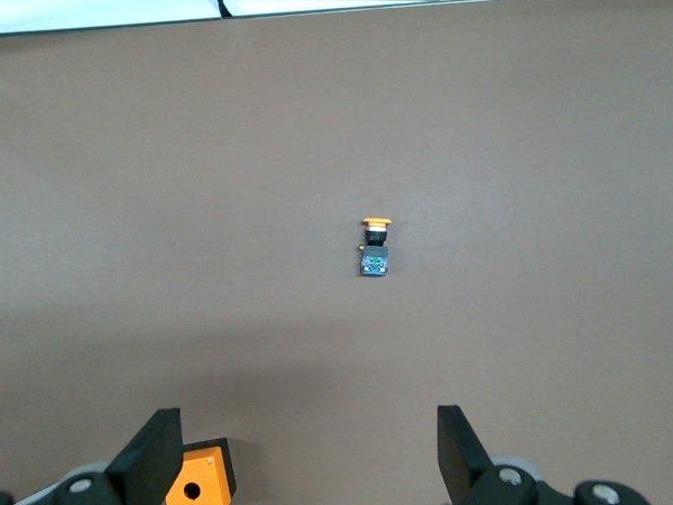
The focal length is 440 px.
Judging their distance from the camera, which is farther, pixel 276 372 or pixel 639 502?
pixel 276 372

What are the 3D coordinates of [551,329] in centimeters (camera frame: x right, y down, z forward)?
(30.2, 10.8, 60.4)

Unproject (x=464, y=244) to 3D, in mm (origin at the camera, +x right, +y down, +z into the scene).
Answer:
(181, -12, 610)

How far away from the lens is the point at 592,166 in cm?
60.7

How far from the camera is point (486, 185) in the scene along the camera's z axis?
61.0 centimetres

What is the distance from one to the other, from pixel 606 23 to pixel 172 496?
872 millimetres

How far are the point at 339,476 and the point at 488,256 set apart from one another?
37.5cm

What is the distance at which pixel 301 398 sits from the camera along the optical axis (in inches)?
24.05

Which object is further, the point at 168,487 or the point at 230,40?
the point at 230,40

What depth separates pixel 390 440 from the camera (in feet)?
1.992

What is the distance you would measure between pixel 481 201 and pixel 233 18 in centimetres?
44.1

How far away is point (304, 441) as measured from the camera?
2.000 ft

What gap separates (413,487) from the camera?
0.605m

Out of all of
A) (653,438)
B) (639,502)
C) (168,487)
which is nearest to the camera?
(639,502)

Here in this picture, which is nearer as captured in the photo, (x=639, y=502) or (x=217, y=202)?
(x=639, y=502)

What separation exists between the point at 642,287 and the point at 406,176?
0.366 m

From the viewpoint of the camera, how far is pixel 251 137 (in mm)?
620

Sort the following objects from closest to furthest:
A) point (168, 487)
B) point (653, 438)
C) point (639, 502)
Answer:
1. point (639, 502)
2. point (168, 487)
3. point (653, 438)

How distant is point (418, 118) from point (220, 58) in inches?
11.68

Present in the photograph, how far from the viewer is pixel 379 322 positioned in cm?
61.1

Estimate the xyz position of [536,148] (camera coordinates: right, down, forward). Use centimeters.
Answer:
(28.2, -14.6, 60.9)

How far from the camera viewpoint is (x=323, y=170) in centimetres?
61.7

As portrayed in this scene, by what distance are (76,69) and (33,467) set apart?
57.8 centimetres
